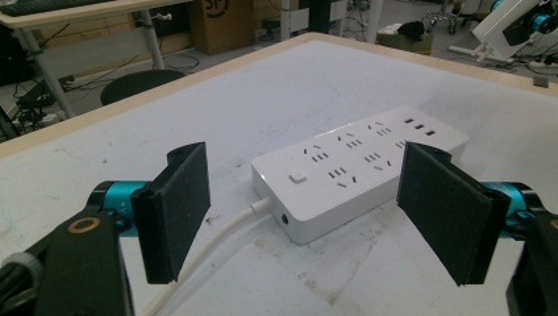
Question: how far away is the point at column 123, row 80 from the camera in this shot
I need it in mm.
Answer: Roughly 1037 mm from the viewpoint.

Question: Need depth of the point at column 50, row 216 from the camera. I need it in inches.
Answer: It's 9.9 in away.

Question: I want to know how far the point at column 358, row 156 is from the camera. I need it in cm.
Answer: Approximately 27.1 cm.

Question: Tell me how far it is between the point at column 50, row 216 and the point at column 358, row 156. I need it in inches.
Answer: approx 11.2 in

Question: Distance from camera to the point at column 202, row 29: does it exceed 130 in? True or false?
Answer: false

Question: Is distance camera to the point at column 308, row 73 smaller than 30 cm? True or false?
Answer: false

